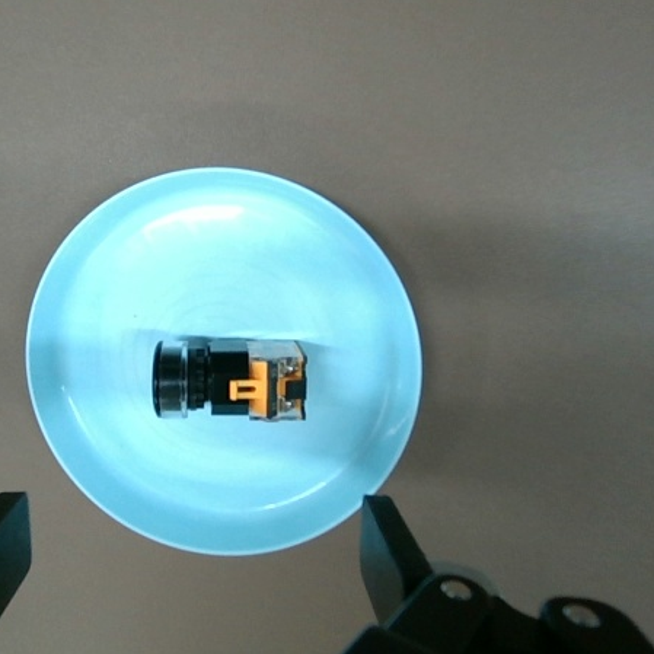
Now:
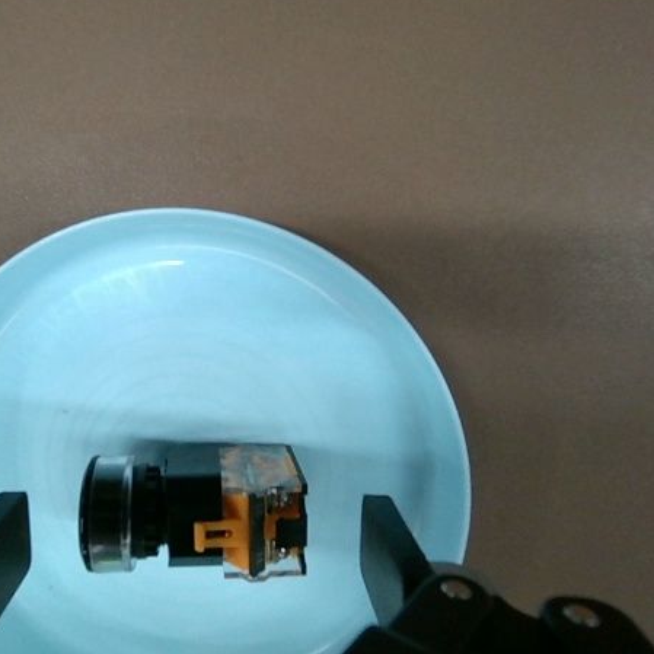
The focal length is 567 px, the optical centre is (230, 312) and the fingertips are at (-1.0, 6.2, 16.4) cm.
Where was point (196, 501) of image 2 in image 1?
[231, 368]
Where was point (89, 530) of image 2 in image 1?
[159, 387]
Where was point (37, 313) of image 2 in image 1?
[117, 245]
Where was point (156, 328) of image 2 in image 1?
[203, 255]
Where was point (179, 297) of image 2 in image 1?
[222, 234]
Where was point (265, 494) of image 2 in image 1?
[278, 362]
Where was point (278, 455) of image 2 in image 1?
[289, 345]
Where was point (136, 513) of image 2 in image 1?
[190, 377]
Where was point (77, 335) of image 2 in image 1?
[146, 260]
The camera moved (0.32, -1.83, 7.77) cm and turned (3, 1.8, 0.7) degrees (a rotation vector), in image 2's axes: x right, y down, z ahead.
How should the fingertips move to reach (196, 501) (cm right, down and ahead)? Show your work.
In image 1: (231, 368)
Lens distortion: small
With the camera's turn undone = (231, 368) rotated by (-3, -1.8, -0.7) degrees = (214, 398)
Parallax in y = 398 - 501 = -103 px
Pixels from centre = 398 - 312 = 86 px
Depth = (focal length × move down - pixels from centre × move ahead) / parallax = (567 × (-1.83) - 86 × 7.77) / (-103) = (-1037.61 - 668.22) / (-103) = -1705.83 / (-103) = 16.6 cm
Right of the camera = (x - centre x) × depth / focal length = (196 - 230) × 16.6 / 567 = -1.0 cm
Down from the camera = (y - centre y) × depth / focal length = (501 - 312) × 16.6 / 567 = 5.5 cm
From the fingertips = (right, down, depth) - fingertips = (-1.0, 5.5, 16.6) - (-1.0, 6.2, 16.4) = (0.0, -0.7, 0.2) cm
Between the fingers? yes
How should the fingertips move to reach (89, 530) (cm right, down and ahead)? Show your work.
In image 1: (159, 387)
Lens distortion: small
With the camera's turn undone = (159, 387) rotated by (-3, -1.8, -0.7) degrees = (141, 419)
Parallax in y = 419 - 530 = -111 px
Pixels from centre = 419 - 312 = 107 px
Depth = (focal length × move down - pixels from centre × move ahead) / parallax = (567 × (-1.83) - 107 × 7.77) / (-111) = (-1037.61 - 831.39) / (-111) = -1869 / (-111) = 16.8 cm
Right of the camera = (x - centre x) × depth / focal length = (89 - 230) × 16.8 / 567 = -4.2 cm
Down from the camera = (y - centre y) × depth / focal length = (530 - 312) × 16.8 / 567 = 6.5 cm
From the fingertips = (right, down, depth) - fingertips = (-4.2, 6.5, 16.8) - (-1.0, 6.2, 16.4) = (-3.2, 0.3, 0.4) cm
Between the fingers? maybe
